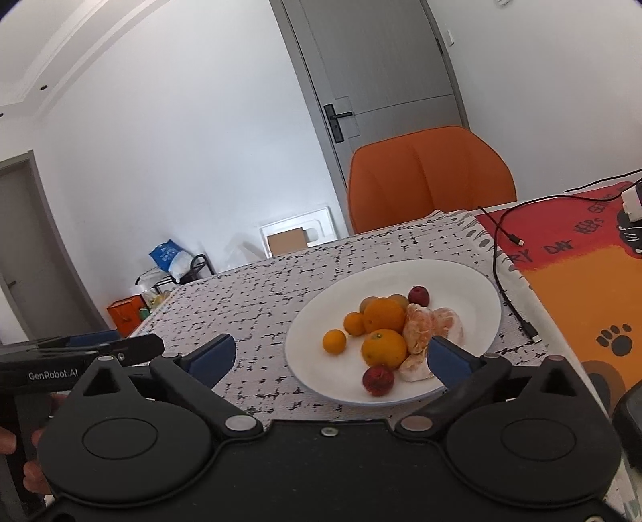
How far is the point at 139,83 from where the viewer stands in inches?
59.67

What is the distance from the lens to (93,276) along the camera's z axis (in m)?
2.203

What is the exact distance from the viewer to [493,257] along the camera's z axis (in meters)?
0.344

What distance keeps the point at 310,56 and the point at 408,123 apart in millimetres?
706

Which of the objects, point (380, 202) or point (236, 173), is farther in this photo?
point (236, 173)

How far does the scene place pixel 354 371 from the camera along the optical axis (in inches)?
10.52

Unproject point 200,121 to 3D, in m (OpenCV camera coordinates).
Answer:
(-0.837, -0.932, 1.649)

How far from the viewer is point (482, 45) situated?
3.042 ft

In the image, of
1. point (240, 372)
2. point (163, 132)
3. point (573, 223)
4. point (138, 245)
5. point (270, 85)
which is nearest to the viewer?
point (240, 372)

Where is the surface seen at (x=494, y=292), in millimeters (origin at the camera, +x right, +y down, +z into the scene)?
(150, 24, 242)

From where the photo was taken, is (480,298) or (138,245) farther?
(138,245)

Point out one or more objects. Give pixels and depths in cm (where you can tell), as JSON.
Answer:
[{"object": "peeled mandarin", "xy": [433, 326], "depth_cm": 24.9}, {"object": "white plate", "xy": [462, 289], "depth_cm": 28.8}, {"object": "black cable", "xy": [495, 259]}]

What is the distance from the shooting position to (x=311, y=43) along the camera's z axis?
1400 millimetres

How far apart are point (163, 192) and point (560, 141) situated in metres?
2.283

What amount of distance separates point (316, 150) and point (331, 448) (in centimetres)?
178.9

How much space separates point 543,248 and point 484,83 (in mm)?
1211

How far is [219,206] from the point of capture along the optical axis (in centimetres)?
189.2

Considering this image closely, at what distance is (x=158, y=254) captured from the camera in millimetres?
1833
